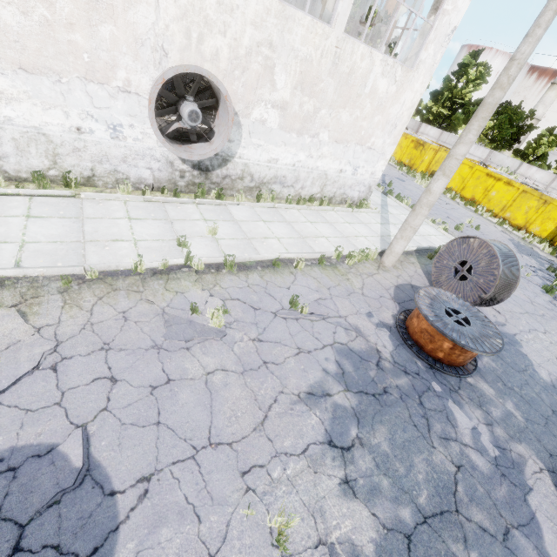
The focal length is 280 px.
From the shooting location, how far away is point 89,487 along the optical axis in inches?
122

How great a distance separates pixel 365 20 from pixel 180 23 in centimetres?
2417

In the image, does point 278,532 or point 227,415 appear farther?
point 227,415

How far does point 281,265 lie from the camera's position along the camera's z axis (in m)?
7.61

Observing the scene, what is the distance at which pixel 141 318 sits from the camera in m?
4.98

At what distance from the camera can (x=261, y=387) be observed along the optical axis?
4.63 metres

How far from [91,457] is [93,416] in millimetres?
498

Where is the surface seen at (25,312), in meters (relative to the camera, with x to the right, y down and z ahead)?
(-4.03, 0.55, 4.44)

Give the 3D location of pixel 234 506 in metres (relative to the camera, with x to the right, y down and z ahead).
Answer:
(-0.53, 2.73, 3.34)

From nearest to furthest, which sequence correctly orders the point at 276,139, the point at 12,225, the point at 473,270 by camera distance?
the point at 12,225 < the point at 473,270 < the point at 276,139

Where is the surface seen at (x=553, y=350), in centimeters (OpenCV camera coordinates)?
(824, 216, 836)

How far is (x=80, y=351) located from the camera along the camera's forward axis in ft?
13.9

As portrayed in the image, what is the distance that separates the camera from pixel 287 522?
3043 millimetres

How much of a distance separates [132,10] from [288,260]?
260 inches

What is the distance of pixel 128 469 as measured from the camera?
3.31 metres

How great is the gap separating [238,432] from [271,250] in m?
5.11

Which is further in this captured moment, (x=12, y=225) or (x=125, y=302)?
(x=12, y=225)

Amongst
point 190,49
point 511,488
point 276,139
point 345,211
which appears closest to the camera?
point 511,488

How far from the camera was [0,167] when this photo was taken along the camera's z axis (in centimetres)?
672

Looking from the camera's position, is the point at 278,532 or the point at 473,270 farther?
the point at 473,270

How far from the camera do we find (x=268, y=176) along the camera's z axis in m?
10.3

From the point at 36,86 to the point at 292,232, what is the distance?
716cm

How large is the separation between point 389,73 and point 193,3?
6.86 meters
